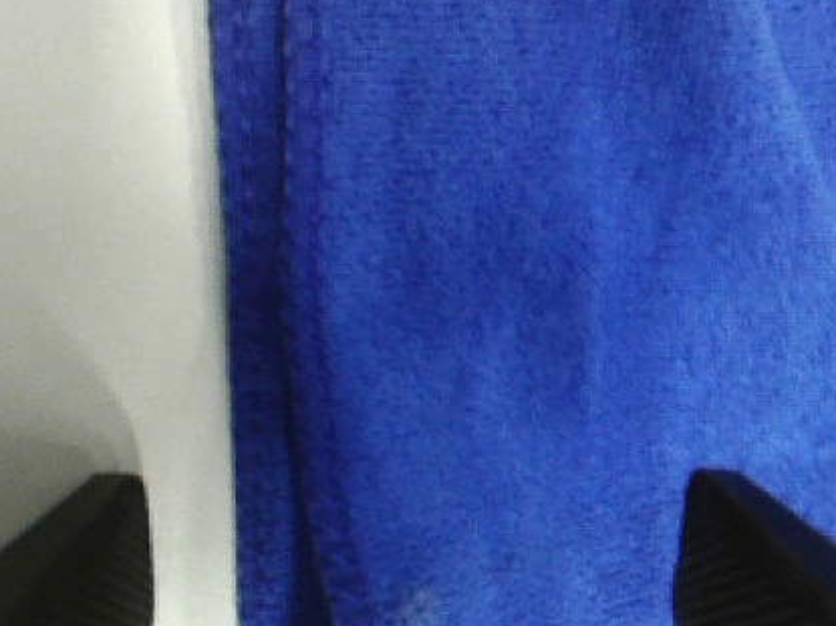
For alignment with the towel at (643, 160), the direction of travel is right.
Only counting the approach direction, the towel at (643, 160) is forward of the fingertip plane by 1.9 inches.
